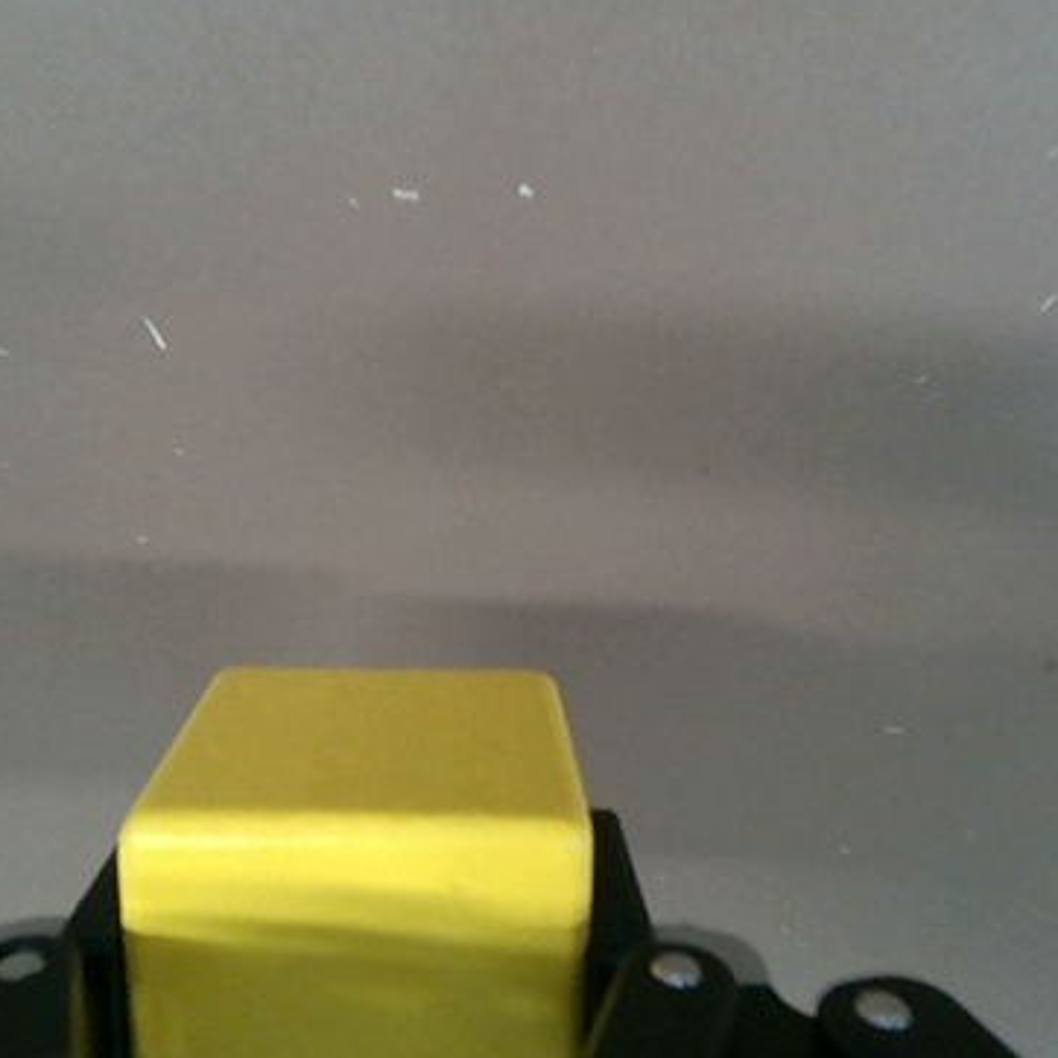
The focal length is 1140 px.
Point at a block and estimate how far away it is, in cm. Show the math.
Position in the image: (352, 857)
Opposite edges: (124, 913), (588, 913)
Size in the image = 588 - 124 = 464 px
Physical size: about 4.9 cm
Distance from the camera = focal length * physical size / size in the image = 1140 * 4.9 / 464 = 12.0 cm
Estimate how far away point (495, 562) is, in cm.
23.0
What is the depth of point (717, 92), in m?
0.203
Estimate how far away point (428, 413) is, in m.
0.222
